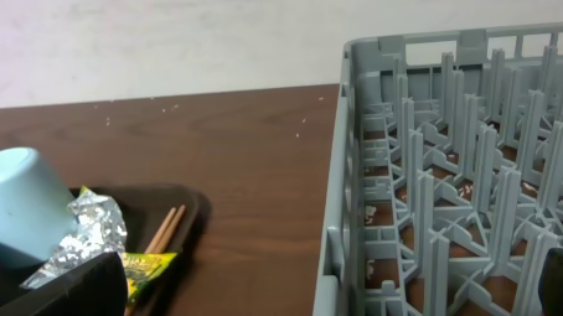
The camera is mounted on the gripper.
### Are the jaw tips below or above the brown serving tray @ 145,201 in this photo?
below

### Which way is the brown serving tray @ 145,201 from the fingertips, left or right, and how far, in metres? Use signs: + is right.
-0.191

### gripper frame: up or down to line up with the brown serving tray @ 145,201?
down

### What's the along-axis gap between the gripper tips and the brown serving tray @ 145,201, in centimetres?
26.3

